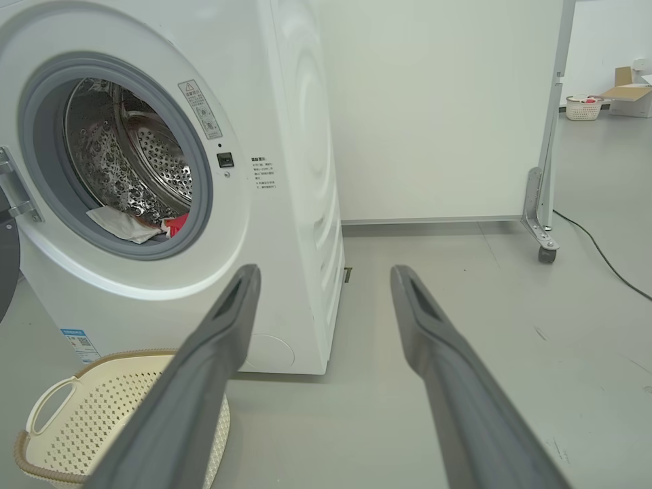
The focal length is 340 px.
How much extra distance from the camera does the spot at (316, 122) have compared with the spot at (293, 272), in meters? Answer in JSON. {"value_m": 0.136}
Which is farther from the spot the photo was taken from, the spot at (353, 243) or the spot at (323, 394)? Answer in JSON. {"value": "spot at (353, 243)"}
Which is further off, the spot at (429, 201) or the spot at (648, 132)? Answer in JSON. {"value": "spot at (648, 132)"}
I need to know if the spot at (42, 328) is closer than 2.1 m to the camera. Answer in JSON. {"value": true}
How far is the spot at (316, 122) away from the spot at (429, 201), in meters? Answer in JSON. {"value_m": 0.524}
